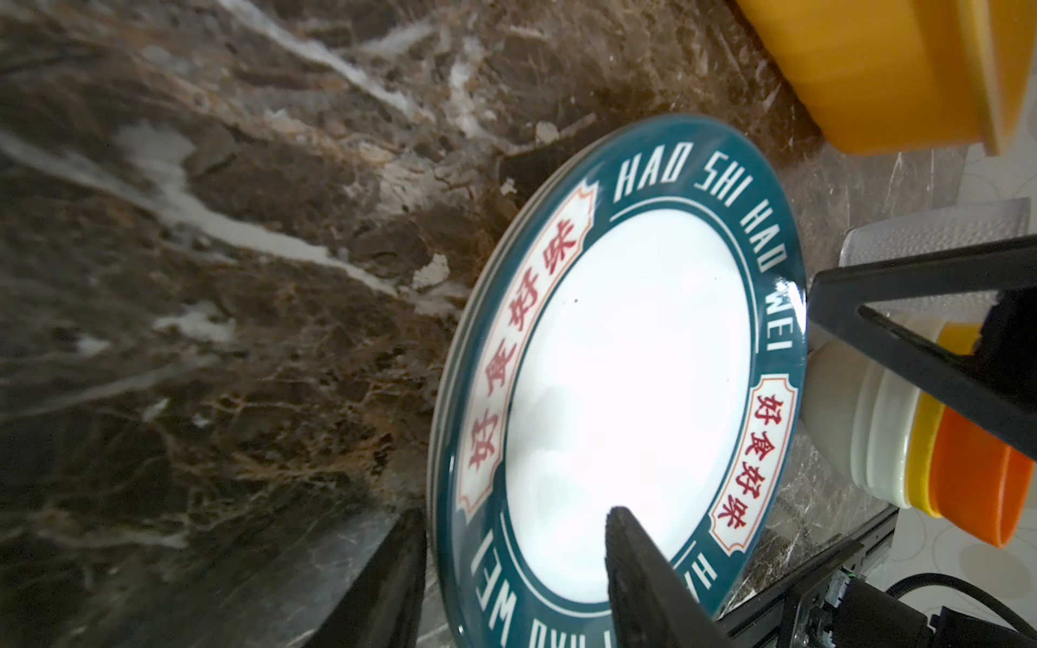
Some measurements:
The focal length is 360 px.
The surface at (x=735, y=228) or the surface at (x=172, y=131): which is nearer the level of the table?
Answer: The one that's lower is the surface at (x=172, y=131).
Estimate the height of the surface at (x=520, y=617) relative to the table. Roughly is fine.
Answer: Relative to the table, the height of the surface at (x=520, y=617) is 2 cm.
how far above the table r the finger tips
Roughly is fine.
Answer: The fingertips are 3 cm off the table.
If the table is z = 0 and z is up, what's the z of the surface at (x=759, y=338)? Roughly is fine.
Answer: Relative to the table, the height of the surface at (x=759, y=338) is 2 cm.
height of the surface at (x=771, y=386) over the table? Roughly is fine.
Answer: Relative to the table, the height of the surface at (x=771, y=386) is 2 cm.
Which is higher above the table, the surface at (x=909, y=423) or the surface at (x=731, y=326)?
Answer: The one that's higher is the surface at (x=909, y=423).
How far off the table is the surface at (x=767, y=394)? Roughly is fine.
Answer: Measured up from the table, the surface at (x=767, y=394) is at 2 cm.
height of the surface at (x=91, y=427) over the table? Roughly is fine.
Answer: The surface at (x=91, y=427) is 0 cm above the table.
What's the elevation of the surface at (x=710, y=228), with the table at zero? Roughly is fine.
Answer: Measured up from the table, the surface at (x=710, y=228) is at 2 cm.
